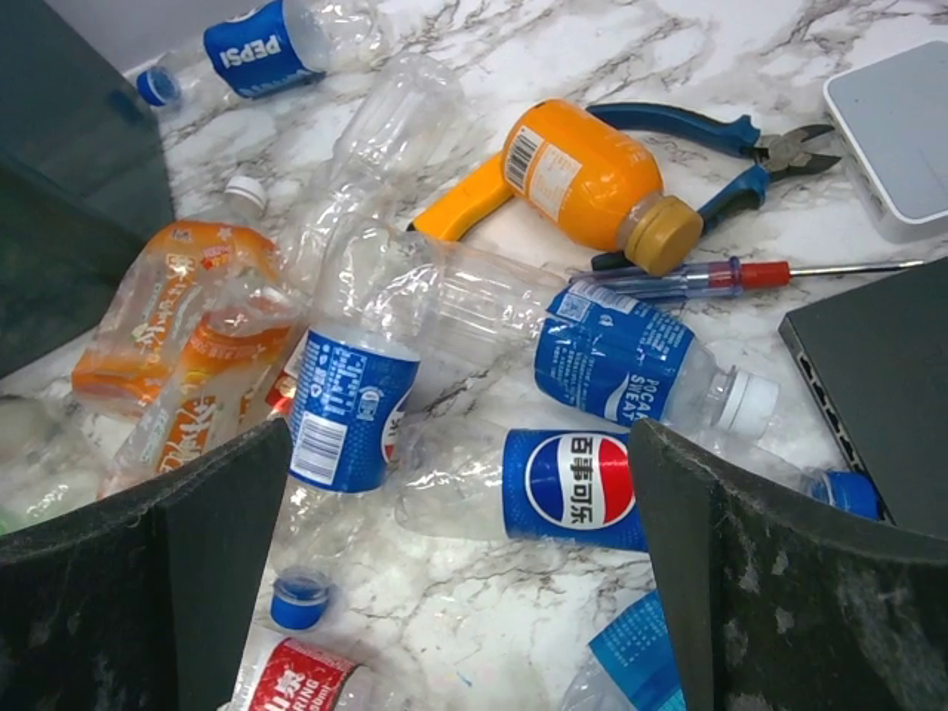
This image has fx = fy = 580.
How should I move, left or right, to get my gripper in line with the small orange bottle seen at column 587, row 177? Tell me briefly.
The small orange bottle seen at column 587, row 177 is positioned to the gripper's right.
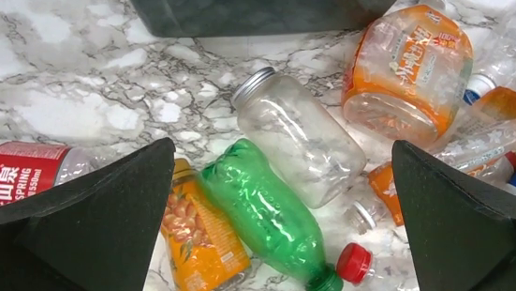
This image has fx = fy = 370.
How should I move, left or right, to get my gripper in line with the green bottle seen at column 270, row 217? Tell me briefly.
The green bottle seen at column 270, row 217 is positioned to the gripper's left.
